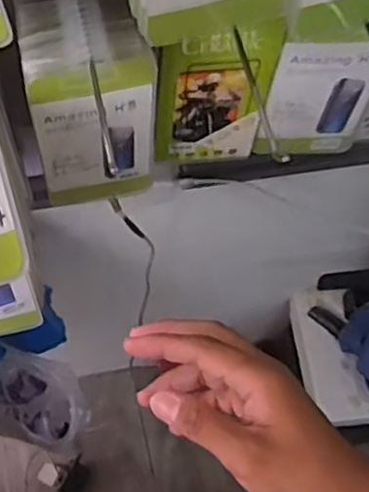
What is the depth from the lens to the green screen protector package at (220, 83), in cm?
55.8
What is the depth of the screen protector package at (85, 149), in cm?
53.6
